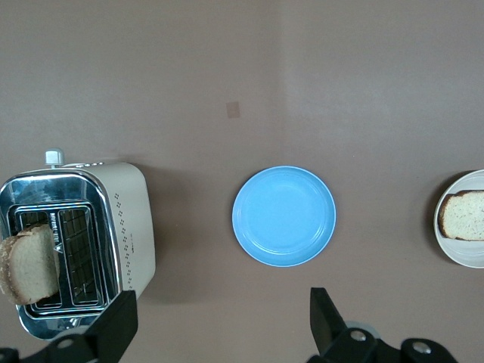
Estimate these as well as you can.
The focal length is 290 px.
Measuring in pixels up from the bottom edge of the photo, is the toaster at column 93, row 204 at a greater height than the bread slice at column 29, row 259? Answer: yes
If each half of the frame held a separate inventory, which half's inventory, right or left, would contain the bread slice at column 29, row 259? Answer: left
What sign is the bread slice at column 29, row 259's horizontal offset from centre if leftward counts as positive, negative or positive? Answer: positive
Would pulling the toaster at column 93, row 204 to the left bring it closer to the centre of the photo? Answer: no
